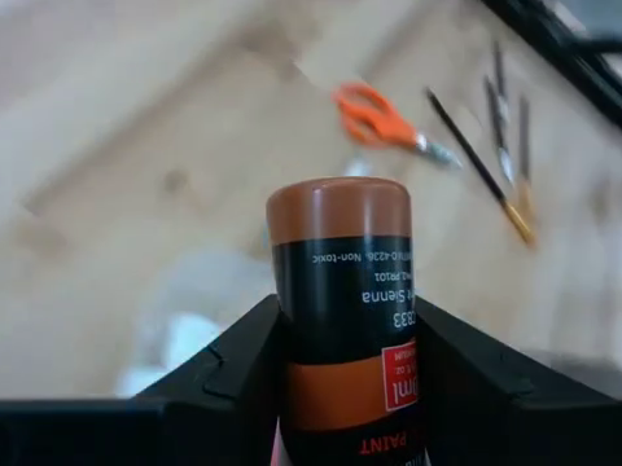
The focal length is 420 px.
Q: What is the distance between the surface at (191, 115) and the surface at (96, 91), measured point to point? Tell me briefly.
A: 5.9 centimeters or so.
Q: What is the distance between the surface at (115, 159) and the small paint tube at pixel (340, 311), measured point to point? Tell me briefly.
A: 21.8 centimeters or so.
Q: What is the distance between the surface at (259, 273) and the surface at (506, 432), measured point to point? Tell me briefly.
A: 21.1 centimeters or so.
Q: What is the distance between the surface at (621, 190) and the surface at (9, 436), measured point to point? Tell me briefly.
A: 64.0 centimeters or so.
